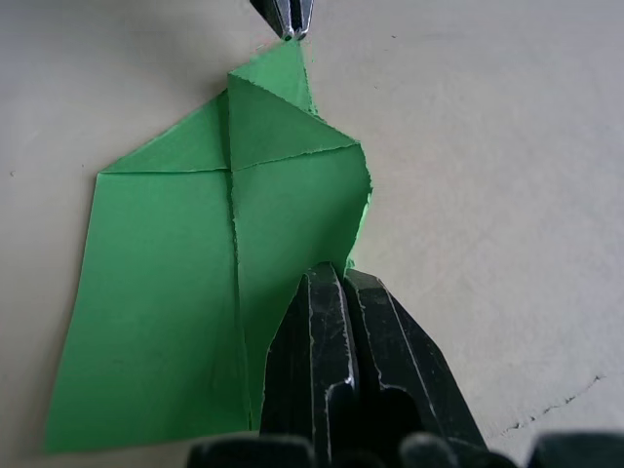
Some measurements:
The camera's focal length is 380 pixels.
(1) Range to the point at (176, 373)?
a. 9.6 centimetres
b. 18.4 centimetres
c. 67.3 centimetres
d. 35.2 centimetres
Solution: a
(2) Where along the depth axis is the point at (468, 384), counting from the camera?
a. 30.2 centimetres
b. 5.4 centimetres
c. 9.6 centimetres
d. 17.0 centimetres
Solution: c
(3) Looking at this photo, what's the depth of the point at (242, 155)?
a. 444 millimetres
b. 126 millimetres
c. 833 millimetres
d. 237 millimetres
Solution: b
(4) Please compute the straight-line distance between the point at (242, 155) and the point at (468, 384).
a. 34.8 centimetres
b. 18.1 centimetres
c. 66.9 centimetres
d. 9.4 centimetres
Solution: d
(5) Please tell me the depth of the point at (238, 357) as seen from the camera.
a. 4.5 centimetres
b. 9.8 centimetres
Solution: b
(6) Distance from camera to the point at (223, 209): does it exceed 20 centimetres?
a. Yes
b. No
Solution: b
